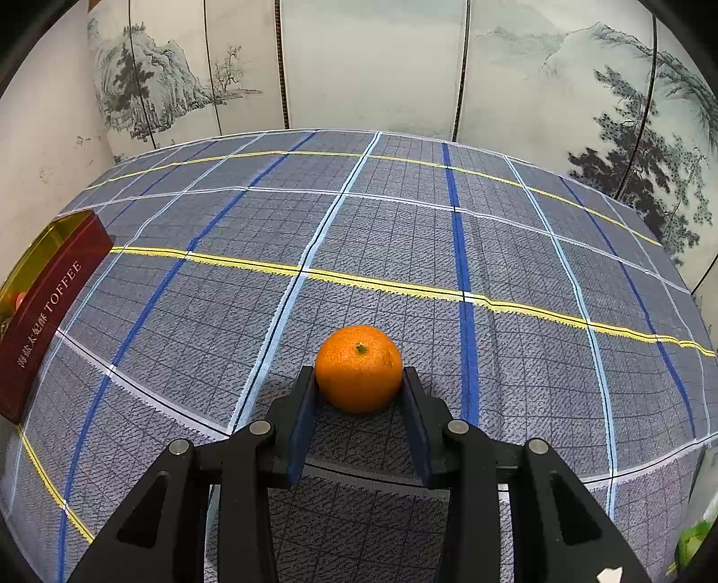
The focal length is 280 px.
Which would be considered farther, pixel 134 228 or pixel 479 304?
pixel 134 228

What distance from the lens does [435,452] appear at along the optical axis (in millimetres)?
68

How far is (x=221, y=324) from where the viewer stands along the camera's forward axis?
14.7 cm

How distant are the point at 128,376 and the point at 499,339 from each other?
0.731 ft

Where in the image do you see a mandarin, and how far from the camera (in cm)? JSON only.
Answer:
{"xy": [358, 368], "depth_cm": 10.3}

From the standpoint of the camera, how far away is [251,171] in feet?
0.947

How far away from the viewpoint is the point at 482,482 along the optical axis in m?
0.052

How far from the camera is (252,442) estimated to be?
0.067 meters

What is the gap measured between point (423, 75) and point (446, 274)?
2.168 ft

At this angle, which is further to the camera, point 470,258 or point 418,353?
point 470,258

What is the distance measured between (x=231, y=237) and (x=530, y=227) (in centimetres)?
26.7

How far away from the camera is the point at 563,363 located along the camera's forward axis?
12.8cm

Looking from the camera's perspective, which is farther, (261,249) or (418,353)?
(261,249)

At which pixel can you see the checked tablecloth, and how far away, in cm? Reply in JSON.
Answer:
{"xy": [404, 233], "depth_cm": 20.0}

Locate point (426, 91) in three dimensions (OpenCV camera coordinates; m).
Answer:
(0.179, -0.549, 0.538)

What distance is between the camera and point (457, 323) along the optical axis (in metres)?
0.148

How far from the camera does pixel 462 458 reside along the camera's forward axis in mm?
61

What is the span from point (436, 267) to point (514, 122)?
0.646 m

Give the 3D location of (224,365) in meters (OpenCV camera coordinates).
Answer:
(-0.070, 0.032, 0.131)
